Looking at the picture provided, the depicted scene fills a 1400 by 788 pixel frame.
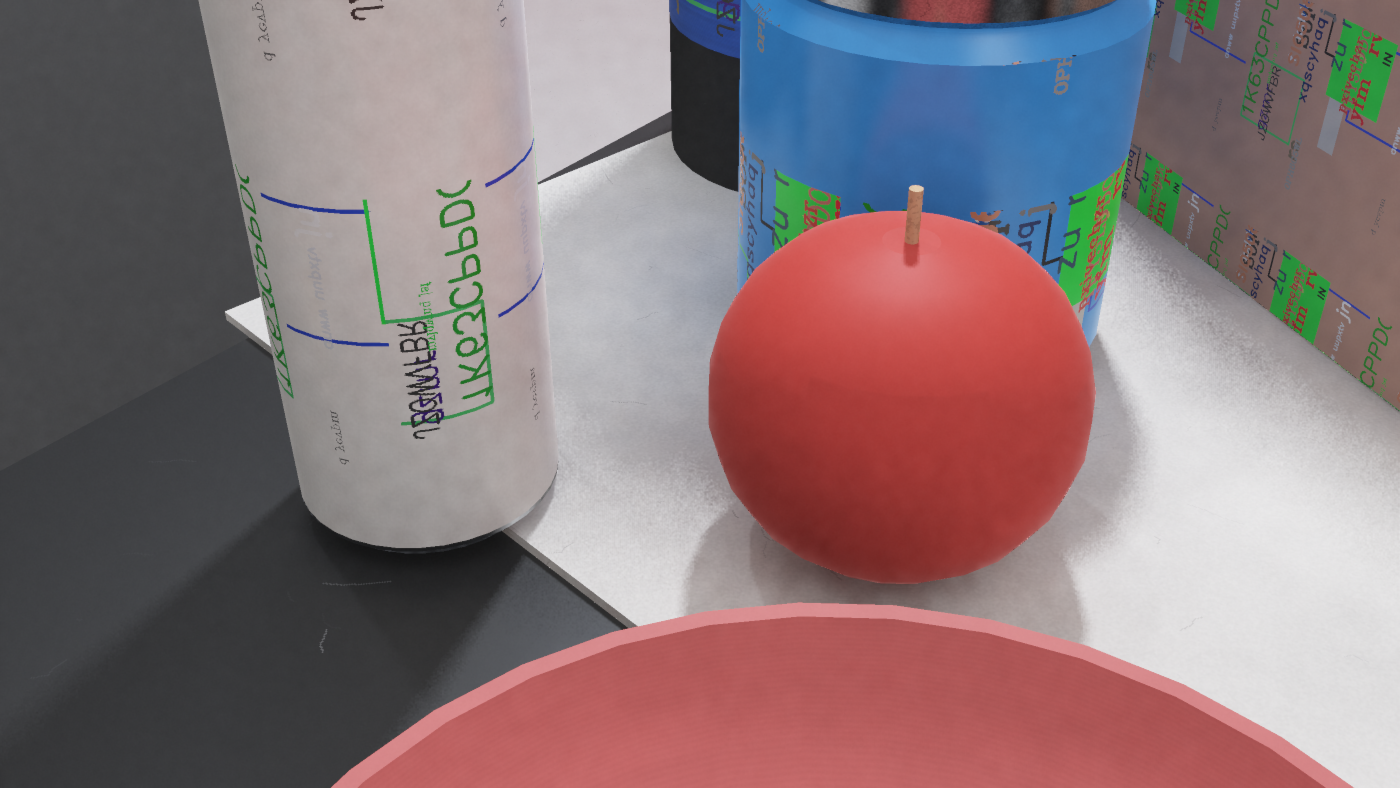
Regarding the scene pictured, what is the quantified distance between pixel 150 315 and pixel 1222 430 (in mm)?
605

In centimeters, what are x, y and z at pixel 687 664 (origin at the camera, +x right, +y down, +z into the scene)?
(-0.2, 4.1, 21.7)

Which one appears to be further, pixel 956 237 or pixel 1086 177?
pixel 1086 177

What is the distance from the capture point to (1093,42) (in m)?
0.279

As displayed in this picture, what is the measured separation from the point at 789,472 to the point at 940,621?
0.041m

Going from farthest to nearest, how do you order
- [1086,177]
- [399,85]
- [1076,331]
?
[1086,177], [1076,331], [399,85]

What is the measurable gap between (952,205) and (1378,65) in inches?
3.97

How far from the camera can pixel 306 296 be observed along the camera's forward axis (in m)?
0.250

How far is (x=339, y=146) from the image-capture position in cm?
23.1

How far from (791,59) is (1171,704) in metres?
0.147

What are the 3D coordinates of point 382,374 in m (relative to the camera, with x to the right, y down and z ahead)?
(-0.056, -0.003, 0.256)

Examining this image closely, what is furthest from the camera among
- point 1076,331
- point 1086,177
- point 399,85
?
point 1086,177

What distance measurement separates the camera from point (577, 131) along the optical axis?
7.842ft

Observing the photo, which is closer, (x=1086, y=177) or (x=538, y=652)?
(x=538, y=652)

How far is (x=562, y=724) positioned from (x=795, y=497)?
0.199 ft

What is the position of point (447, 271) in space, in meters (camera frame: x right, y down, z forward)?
(-0.043, -0.021, 0.248)

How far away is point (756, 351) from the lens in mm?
250

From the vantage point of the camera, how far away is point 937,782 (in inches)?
8.49

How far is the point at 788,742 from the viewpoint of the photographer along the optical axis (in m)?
0.218

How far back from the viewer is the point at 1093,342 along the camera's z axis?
1.137 ft

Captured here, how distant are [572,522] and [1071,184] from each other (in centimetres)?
12.3

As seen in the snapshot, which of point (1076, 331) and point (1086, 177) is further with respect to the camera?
point (1086, 177)

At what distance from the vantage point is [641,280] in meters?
0.372
